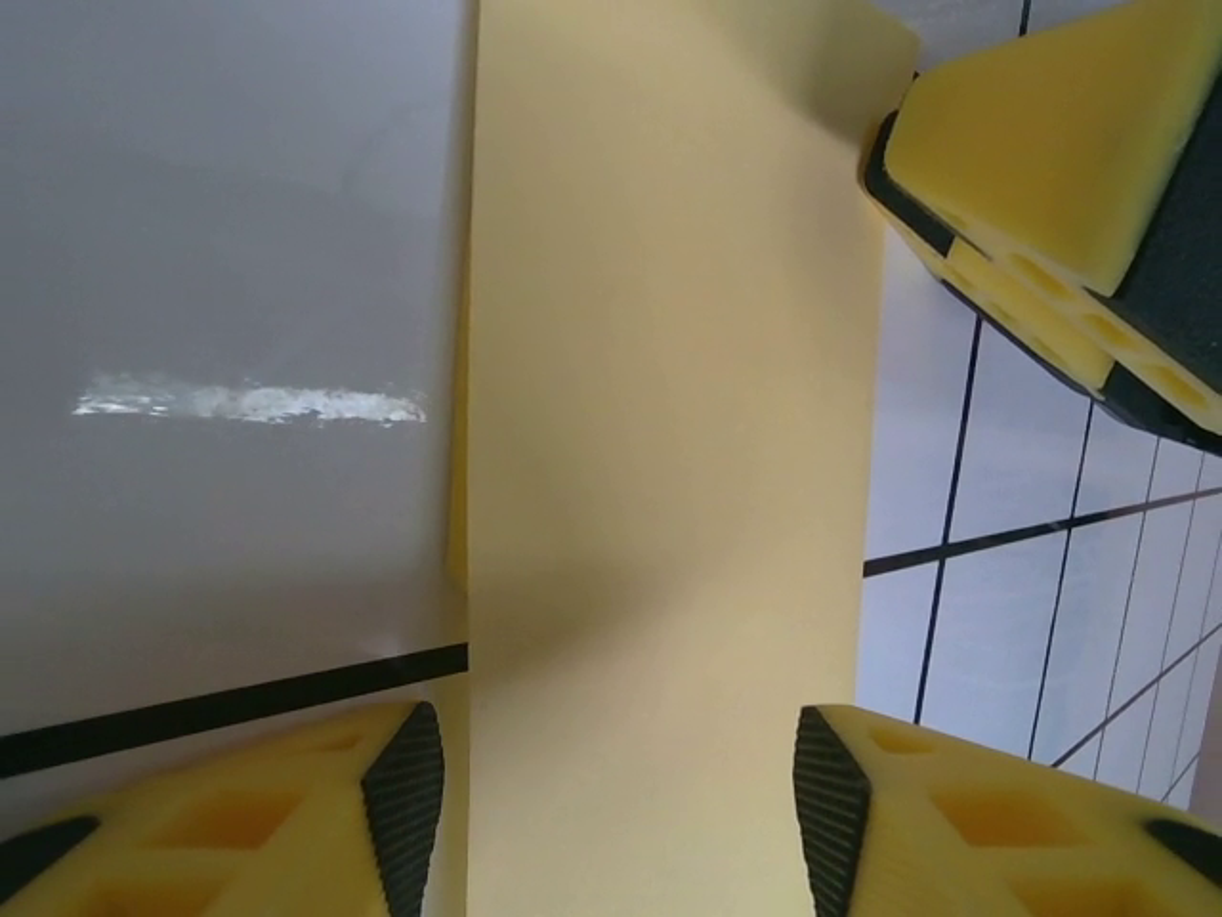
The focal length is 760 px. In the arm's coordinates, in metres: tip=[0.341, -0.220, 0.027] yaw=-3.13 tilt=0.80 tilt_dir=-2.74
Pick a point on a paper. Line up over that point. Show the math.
Paper: pixel (676, 234)
Going straight down, the gripper lands at: (531, 688)
Error right in the picture ≈ 0.027 m
Error up in the picture ≈ 0.063 m
Picture right, in the arm's axes = (cos(yaw), sin(yaw)) = (cos(-3.13), sin(-3.13)) = (-1.000, -0.012)
Picture up, in the arm's axes = (-sin(yaw), cos(yaw)) = (0.012, -1.000)
Move = error right × picture right + error up × picture up = 0.027 × (-1.000, -0.012) + 0.063 × (0.012, -1.000) = (-0.026, -0.063) m
New position = tip + move = (0.341, -0.220) + (-0.026, -0.063) = (0.315, -0.283) m
Distance to move = √((-0.026)² + (-0.063)²) = 0.068 m
Already lined up (within 0.02 m)? 0.068 ≥ 0.02, so no
